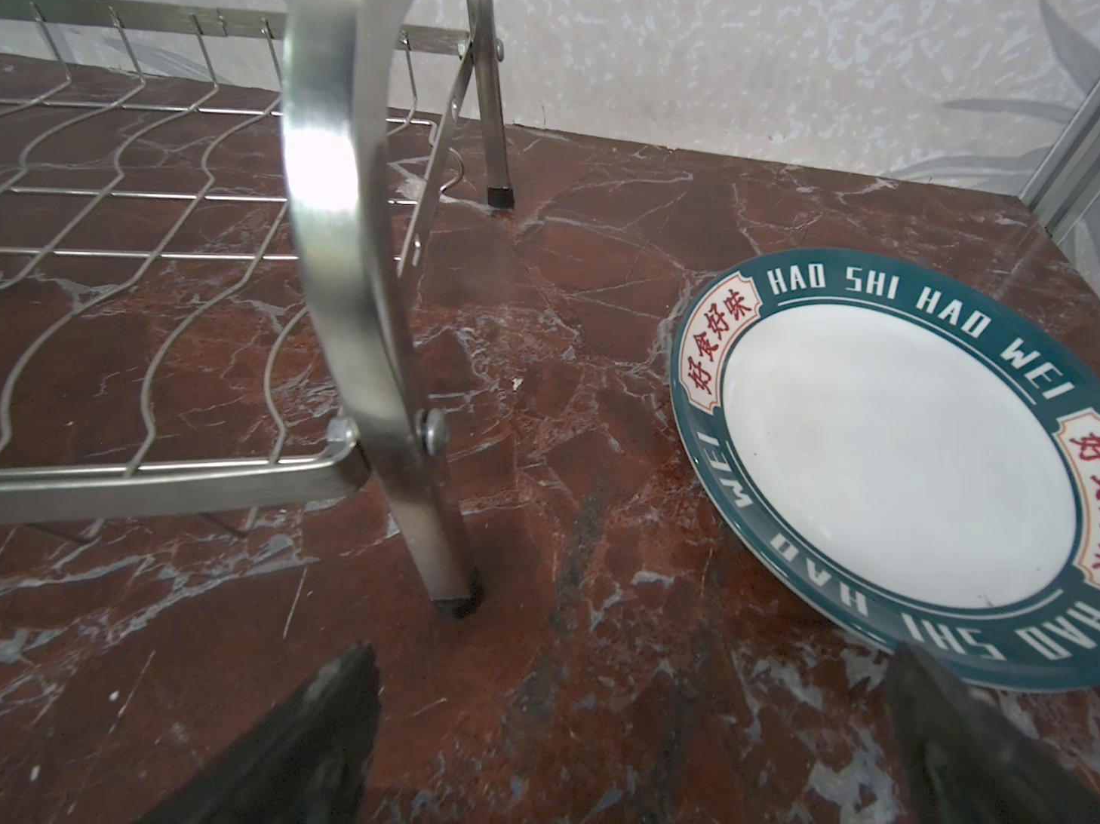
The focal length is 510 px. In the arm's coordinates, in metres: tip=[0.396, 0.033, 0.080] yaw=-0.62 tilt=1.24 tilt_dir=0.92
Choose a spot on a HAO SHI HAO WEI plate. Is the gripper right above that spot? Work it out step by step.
HAO SHI HAO WEI plate: at (924, 464)
Spot straight below the gripper: (596, 752)
Offset right in the image ≈ 0.137 m
Offset up in the image ≈ 0.097 m
Image right, in the arm's axes = (cos(yaw), sin(yaw)) = (cos(-0.62), sin(-0.62)) = (0.814, -0.581)
Image up, in the arm's axes = (-sin(yaw), cos(yaw)) = (0.581, 0.814)
Move = offset right × image right + offset up × image up = 0.137 × (0.814, -0.581) + 0.097 × (0.581, 0.814) = (0.168, -0.001) m
Target = tip + move = (0.396, 0.033) + (0.168, -0.001) = (0.564, 0.032) m
Distance to move = √(0.168² + (-0.001)²) = 0.168 m
Lined up (within 0.02 m)? 0.168 ≥ 0.02, so no
